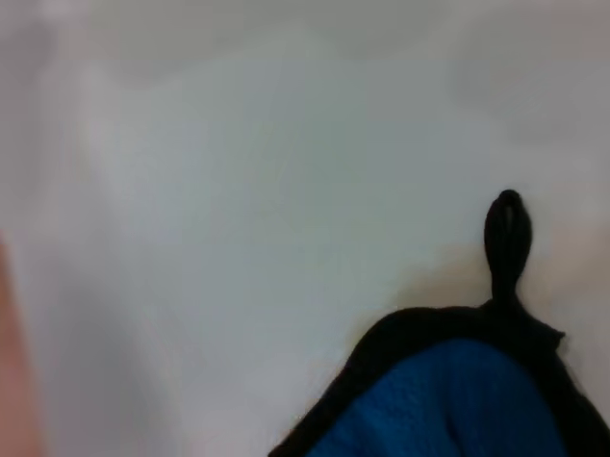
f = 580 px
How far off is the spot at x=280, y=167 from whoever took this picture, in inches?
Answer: 10.1 in.
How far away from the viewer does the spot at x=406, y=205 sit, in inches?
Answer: 9.1 in.
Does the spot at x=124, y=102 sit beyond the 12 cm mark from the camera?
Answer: Yes.
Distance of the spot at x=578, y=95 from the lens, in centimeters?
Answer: 22.2 cm.
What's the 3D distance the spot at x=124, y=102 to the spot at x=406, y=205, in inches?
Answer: 6.1 in.
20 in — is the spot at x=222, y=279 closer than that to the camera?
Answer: Yes.
